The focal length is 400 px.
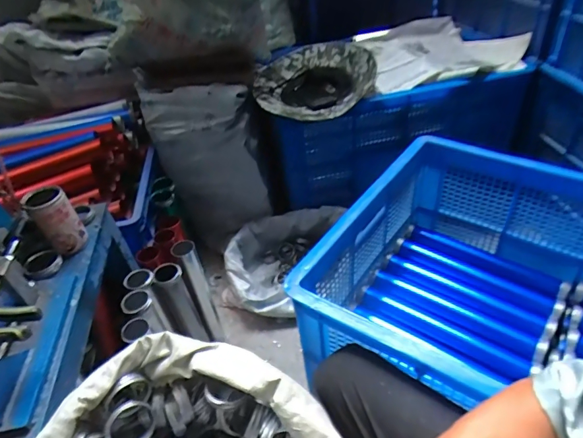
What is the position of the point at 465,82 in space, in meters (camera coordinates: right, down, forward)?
(0.421, -0.328, 0.967)

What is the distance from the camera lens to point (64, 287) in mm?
638

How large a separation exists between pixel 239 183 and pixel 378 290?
0.546m

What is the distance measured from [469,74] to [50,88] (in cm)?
118.9

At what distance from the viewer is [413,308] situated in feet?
2.762

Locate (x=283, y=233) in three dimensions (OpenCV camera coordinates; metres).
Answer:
(-0.026, 0.046, 1.251)

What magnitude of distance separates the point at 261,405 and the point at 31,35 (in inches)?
48.44

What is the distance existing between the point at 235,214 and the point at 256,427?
0.822m

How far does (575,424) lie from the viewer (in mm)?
326

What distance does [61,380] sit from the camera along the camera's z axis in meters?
0.539

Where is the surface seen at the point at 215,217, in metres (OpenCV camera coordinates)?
(-0.238, -0.005, 1.264)

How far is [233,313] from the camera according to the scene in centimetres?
115.5

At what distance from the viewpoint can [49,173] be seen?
954 millimetres

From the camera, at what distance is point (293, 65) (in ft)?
3.608

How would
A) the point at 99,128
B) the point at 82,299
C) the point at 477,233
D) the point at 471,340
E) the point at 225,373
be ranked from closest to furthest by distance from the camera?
1. the point at 225,373
2. the point at 82,299
3. the point at 471,340
4. the point at 477,233
5. the point at 99,128

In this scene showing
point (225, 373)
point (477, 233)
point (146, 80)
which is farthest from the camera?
point (146, 80)

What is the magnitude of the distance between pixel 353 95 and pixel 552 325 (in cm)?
64.9

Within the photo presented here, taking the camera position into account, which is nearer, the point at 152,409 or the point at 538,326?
the point at 152,409

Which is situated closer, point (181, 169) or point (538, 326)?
point (538, 326)

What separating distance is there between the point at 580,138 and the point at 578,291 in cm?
37.1

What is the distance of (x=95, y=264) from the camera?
0.717m

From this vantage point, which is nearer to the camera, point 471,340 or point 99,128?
point 471,340

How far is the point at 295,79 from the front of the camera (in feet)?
3.582
